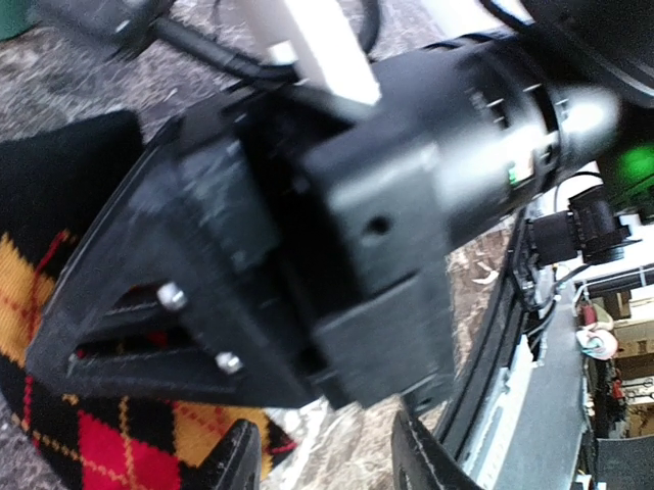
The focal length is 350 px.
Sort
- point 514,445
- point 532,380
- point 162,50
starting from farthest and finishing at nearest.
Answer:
point 532,380
point 514,445
point 162,50

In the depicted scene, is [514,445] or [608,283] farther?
[608,283]

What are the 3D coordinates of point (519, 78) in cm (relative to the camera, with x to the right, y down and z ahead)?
(4.8, -4.0, 6.7)

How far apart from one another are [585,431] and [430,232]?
0.789 m

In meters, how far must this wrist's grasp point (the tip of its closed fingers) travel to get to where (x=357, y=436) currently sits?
0.090

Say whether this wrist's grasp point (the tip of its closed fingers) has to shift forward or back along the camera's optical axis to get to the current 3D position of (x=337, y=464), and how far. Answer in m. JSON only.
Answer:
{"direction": "forward", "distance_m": 0.062}

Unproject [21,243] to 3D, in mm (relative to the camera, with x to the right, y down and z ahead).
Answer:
(-91, -1, 81)

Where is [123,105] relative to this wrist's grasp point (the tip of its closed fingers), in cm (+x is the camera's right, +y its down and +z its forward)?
(-8.9, -11.6, 3.8)

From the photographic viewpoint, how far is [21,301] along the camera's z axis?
0.277ft

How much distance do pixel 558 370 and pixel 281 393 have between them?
51.0cm

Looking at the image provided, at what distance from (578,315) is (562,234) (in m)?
0.328

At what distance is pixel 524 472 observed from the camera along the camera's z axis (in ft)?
0.933

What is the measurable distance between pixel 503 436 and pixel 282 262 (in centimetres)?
32.4

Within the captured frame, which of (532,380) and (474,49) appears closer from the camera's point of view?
(474,49)

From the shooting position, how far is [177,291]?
2.28 inches

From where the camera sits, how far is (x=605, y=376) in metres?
0.631

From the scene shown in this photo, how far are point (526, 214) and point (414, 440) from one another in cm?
42.6

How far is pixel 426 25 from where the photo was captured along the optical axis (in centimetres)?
40.4

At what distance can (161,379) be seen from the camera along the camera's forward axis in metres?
0.079

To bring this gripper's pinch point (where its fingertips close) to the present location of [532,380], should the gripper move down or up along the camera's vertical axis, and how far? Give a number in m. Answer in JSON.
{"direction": "down", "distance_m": 0.100}

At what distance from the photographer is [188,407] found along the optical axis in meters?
0.114

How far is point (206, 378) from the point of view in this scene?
7.9cm

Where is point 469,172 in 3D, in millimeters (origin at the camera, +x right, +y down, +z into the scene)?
(31, -15, 66)

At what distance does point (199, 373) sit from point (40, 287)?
6.4cm

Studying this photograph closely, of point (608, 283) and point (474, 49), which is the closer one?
point (474, 49)

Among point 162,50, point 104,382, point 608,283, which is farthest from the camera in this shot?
point 608,283

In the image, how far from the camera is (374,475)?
16.7 cm
